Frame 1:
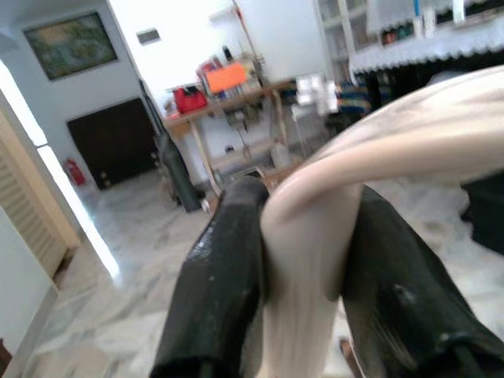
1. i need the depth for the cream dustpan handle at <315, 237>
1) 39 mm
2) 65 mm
2
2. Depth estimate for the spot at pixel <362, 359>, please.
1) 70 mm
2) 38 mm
1
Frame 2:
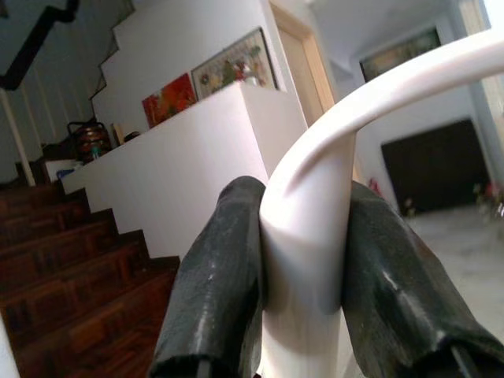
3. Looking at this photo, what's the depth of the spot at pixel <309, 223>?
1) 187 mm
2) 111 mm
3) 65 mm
3
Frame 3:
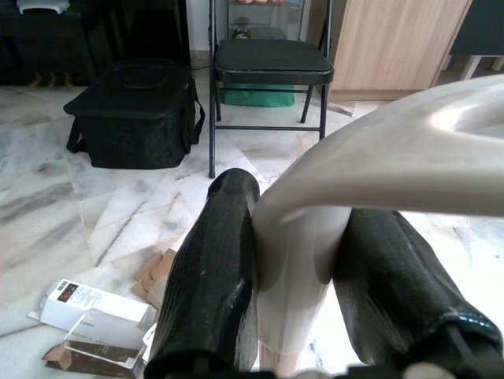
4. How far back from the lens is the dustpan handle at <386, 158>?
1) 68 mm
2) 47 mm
1
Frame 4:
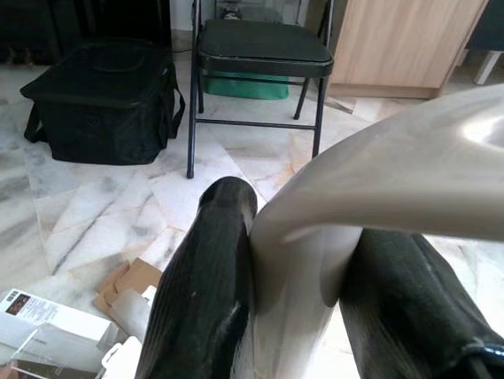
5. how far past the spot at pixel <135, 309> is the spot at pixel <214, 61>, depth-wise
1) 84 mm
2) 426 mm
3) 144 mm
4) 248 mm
3
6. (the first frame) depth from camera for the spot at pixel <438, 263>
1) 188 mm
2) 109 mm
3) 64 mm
3
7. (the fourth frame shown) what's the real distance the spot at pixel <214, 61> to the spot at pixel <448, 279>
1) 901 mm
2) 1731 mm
1
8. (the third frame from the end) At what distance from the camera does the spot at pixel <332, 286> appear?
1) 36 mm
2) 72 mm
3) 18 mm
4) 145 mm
2
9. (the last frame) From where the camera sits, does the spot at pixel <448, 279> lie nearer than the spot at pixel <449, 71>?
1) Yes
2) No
1
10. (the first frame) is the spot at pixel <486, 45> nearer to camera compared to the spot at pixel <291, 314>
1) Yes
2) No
2
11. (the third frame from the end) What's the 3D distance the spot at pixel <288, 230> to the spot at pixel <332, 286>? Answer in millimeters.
18 mm.
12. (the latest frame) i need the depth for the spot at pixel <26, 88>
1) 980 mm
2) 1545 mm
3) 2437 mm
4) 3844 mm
1
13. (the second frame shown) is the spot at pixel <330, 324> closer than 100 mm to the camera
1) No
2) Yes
2
